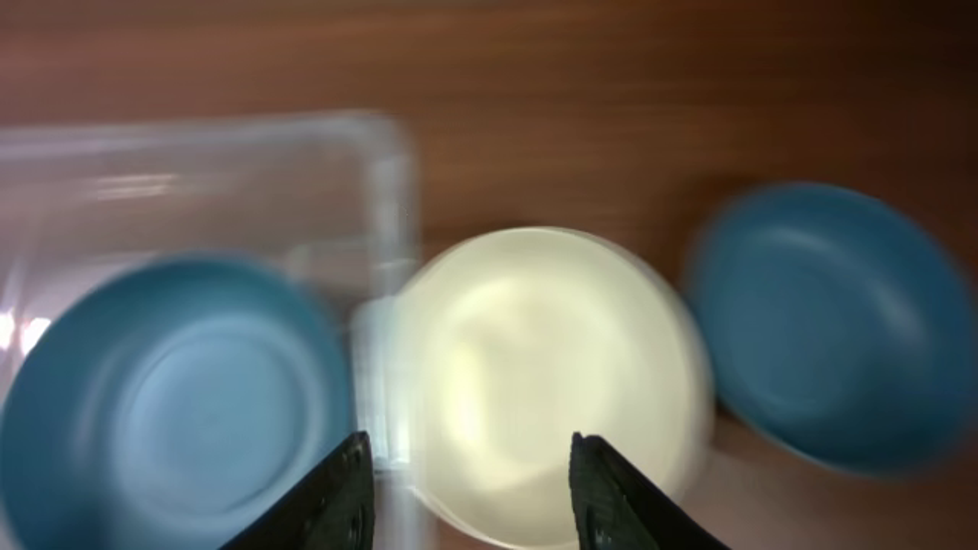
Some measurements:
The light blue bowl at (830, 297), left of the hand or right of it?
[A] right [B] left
A
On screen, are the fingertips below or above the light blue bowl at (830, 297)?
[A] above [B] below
B
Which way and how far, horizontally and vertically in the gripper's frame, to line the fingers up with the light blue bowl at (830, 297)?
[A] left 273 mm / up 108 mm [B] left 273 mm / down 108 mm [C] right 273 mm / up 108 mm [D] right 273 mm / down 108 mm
D
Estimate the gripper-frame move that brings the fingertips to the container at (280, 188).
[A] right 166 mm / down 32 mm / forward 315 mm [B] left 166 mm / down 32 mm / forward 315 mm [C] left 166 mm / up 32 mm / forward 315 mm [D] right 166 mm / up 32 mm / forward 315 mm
B
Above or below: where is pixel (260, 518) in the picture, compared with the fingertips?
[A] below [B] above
A
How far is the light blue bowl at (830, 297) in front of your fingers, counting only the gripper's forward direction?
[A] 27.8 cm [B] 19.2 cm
A
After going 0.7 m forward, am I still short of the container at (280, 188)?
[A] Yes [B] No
B
